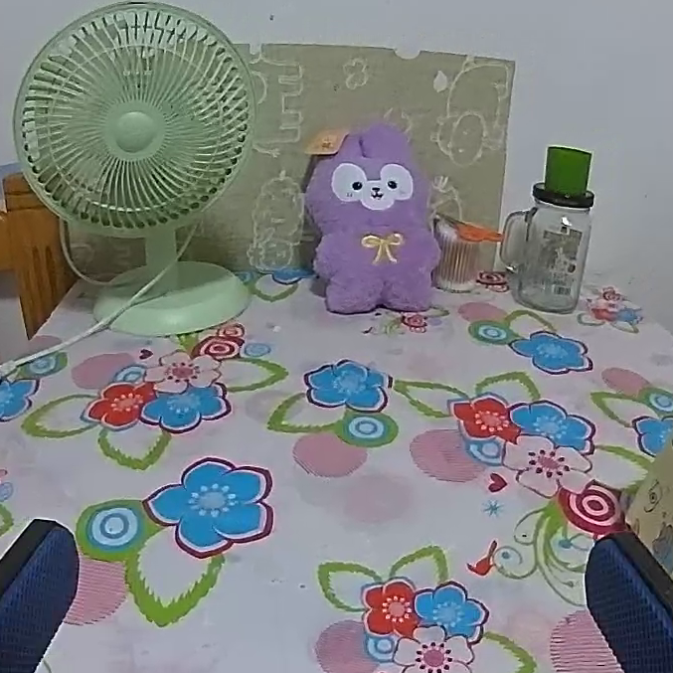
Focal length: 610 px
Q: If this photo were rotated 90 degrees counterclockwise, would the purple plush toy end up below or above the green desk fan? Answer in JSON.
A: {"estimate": "above"}
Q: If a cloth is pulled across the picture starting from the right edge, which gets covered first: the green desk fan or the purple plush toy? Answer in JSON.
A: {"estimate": "the purple plush toy"}
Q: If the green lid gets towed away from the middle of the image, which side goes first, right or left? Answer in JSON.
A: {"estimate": "right"}
